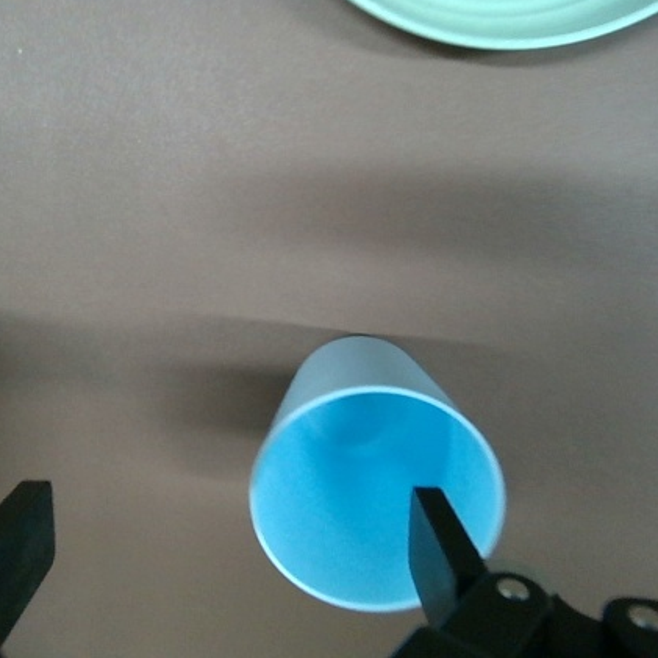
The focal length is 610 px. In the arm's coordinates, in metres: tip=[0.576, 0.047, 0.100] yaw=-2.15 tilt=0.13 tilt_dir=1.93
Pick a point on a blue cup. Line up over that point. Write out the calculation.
Blue cup: at (364, 430)
Where the gripper would land: (264, 386)
Error right in the image ≈ 0.044 m
Error up in the image ≈ -0.019 m
Image right, in the arm's axes = (cos(yaw), sin(yaw)) = (cos(-2.15), sin(-2.15)) = (-0.547, -0.837)
Image up, in the arm's axes = (-sin(yaw), cos(yaw)) = (0.837, -0.547)
Move = error right × image right + error up × image up = 0.044 × (-0.547, -0.837) + (-0.019) × (0.837, -0.547) = (-0.040, -0.026) m
Goal = tip + move = (0.576, 0.047) + (-0.040, -0.026) = (0.536, 0.021) m
Length of the move = √((-0.040)² + (-0.026)²) = 0.048 m
Lined up before moving (within 0.02 m)? 0.048 ≥ 0.02, so no
